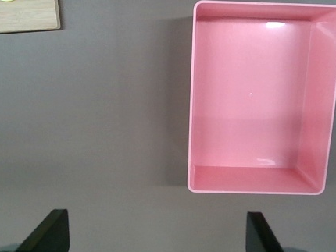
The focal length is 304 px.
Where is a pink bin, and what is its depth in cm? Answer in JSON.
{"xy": [326, 98], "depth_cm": 51.7}
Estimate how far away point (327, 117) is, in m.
0.513
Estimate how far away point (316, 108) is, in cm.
55.2
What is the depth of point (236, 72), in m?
0.587
